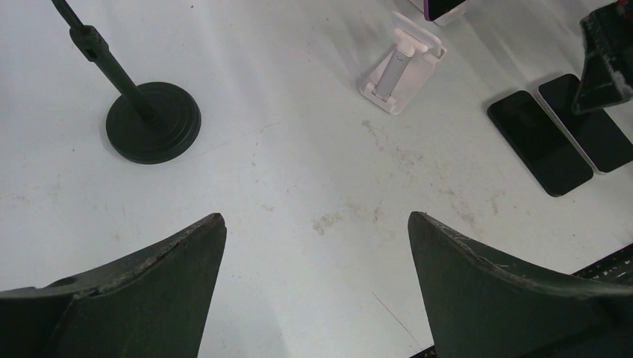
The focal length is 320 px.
**Question:** How big is the gap between the gripper tips and the black stand at (152,122)? A rough figure will do.
**Answer:** Approximately 327 mm.

**Question:** Where is the phone at (561,171) left-right relative to the gripper fingers, and how far? A rough figure will do.
**Answer:** 317 mm right.

**Question:** Say how far the tool tip is from the white folding stand at (396,80). A rough figure will do.
**Answer:** Approximately 301 mm.

**Question:** How far away along the pointing direction is the phone at (561,171) from the gripper fingertips? A rough figure will do.
**Answer:** Approximately 187 mm.

